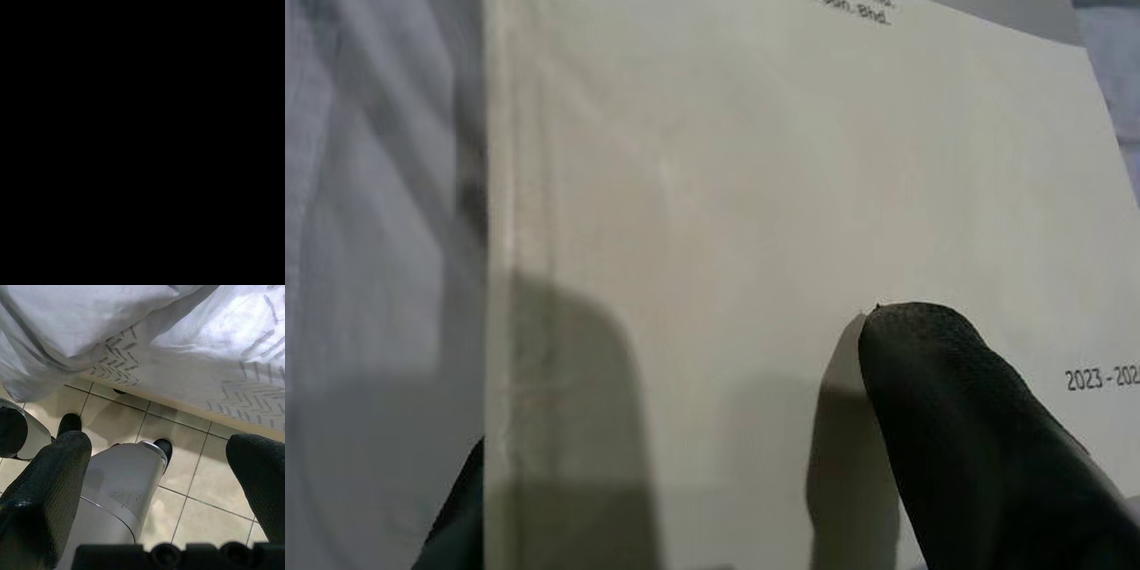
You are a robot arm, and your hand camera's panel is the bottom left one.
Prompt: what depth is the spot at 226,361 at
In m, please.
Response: about 0.278 m

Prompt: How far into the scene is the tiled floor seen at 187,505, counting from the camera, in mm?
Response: about 678 mm

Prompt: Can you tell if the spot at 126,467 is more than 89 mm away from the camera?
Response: yes

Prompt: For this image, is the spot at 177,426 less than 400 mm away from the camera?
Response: no

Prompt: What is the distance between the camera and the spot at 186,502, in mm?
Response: about 681 mm

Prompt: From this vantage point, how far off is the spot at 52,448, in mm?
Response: about 79 mm

